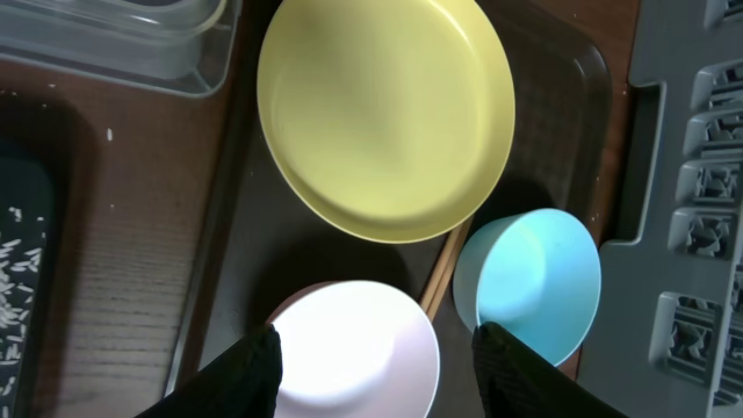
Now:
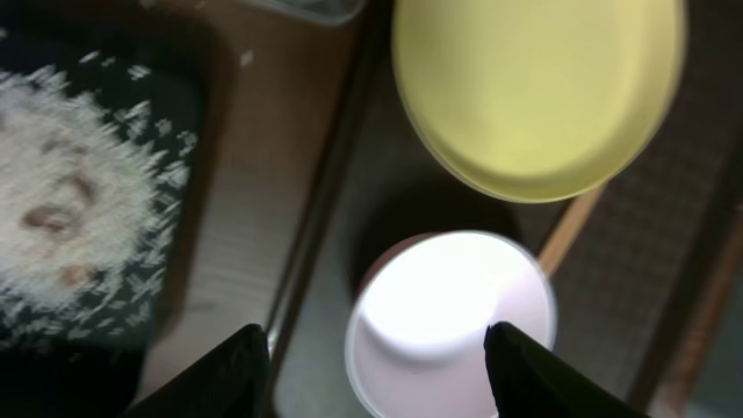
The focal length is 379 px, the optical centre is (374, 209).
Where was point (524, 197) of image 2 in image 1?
[403, 238]
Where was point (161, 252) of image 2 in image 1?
[23, 347]
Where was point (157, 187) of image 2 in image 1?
[11, 277]
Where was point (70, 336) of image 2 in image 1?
out of view
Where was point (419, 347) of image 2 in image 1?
[324, 393]
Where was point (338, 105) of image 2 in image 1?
[213, 171]
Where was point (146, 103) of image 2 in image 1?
out of view
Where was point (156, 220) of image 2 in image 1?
[12, 313]
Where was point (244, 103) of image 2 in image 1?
[111, 179]
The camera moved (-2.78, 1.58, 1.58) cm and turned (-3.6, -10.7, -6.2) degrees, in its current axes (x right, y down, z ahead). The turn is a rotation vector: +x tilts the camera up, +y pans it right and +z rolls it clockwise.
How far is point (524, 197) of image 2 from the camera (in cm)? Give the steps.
Same point in image 1: (403, 238)
Lens distortion: small
Corrected for the turn = (403, 238) rotated by (3.6, 10.7, 6.2) degrees = (474, 222)
Parallax in x = 474 − 524 = -50 px
Pixels from centre = 474 − 374 = 100 px
Depth = (focal length × move right − pixels from centre × move ahead) ÷ parallax = (379 × (-2.78) − 100 × 1.58) ÷ (-50) = (-1053.62 − 158) ÷ (-50) = -1211.62 ÷ (-50) = 24.2 cm
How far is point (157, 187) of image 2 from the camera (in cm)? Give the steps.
Same point in image 1: (11, 277)
Lens distortion: small
Corrected for the turn = (11, 277) rotated by (3.6, 10.7, 6.2) degrees = (126, 215)
Parallax in x = 126 − 157 = -31 px
Pixels from centre = 126 − 374 = -248 px
Depth = (focal length × move right − pixels from centre × move ahead) ÷ parallax = (379 × (-2.78) − (-248) × 1.58) ÷ (-31) = (-1053.62 − (-391.84)) ÷ (-31) = -661.78 ÷ (-31) = 21.3 cm
